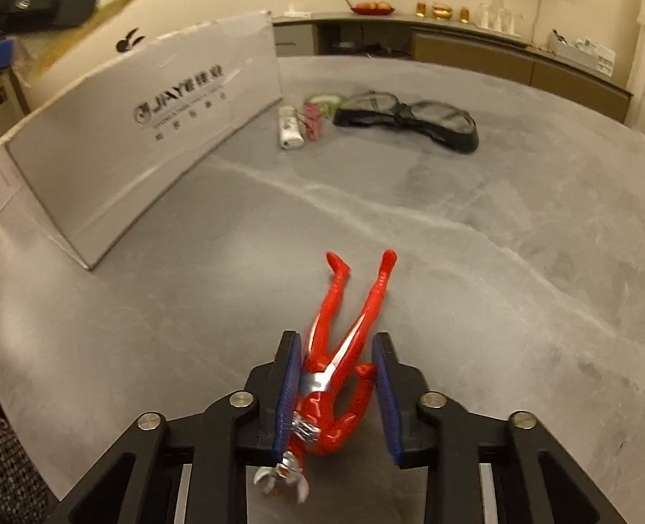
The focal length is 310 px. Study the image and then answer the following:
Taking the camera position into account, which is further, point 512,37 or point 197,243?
point 512,37

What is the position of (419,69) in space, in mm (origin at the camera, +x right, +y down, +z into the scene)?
(156, -313, 412)

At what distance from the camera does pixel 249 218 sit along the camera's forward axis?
0.206m

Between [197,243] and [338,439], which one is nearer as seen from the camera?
[338,439]

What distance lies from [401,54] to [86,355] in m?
1.677

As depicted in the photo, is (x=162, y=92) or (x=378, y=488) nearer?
(x=378, y=488)

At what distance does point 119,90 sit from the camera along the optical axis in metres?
0.162

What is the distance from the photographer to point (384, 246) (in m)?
0.179

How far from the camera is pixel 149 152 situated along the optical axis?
0.211m

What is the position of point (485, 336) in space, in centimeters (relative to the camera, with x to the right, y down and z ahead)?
(8.1, 3.8, 13.6)

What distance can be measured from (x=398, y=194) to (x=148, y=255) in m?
0.183

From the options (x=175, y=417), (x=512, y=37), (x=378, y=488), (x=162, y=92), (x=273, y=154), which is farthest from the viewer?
(x=512, y=37)

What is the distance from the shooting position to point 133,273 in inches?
7.28

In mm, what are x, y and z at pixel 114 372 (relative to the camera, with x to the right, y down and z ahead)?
(-120, 63, 139)

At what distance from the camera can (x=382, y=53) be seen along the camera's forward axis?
1.296 m

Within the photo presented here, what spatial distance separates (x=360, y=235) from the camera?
18.6cm

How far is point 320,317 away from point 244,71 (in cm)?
26.9

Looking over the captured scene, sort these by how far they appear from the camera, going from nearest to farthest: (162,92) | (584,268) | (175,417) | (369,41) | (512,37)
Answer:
(175,417)
(584,268)
(162,92)
(512,37)
(369,41)

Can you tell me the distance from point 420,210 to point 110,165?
227 millimetres

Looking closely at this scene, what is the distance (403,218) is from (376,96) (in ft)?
0.543

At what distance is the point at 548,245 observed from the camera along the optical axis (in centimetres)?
16.7

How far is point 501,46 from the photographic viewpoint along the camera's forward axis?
37.06 inches

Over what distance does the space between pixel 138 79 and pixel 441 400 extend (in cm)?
26.5
